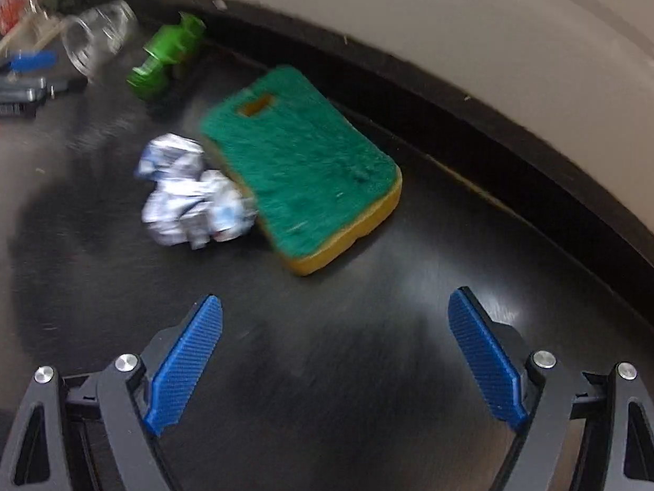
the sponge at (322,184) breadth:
0.057 m
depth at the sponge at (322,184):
0.140 m
